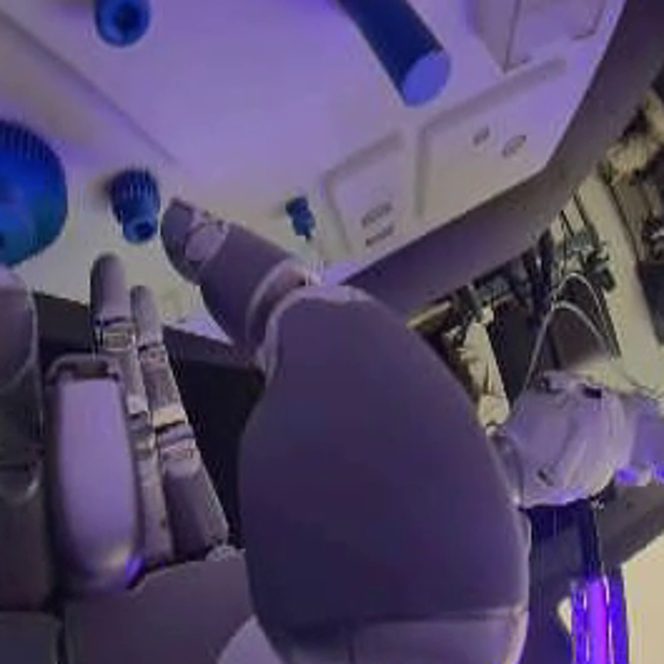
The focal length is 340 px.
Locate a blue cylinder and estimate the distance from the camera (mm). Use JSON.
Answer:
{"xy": [397, 26], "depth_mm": 80}

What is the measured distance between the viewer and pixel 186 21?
84mm

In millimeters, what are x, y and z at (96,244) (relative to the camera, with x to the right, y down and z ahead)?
(-120, -40, 144)

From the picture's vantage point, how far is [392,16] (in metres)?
0.080

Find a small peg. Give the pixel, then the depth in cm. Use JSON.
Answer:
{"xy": [124, 3], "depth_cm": 5.0}

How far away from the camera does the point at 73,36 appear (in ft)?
0.216

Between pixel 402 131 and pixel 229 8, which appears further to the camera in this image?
pixel 402 131

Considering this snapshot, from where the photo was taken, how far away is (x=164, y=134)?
0.380 ft

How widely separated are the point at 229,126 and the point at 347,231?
137 millimetres

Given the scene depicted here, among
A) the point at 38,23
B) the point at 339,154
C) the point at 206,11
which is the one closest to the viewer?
the point at 38,23

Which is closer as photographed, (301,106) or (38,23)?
(38,23)

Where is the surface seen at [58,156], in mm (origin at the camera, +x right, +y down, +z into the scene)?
(-99, -58, 93)

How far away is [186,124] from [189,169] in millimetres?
23

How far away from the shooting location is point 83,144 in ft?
0.318

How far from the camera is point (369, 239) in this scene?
0.280 metres

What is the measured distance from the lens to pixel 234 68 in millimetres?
109

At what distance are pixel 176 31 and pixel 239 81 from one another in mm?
32

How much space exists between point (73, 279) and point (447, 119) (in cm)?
23.8

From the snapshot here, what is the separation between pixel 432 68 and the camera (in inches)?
3.19
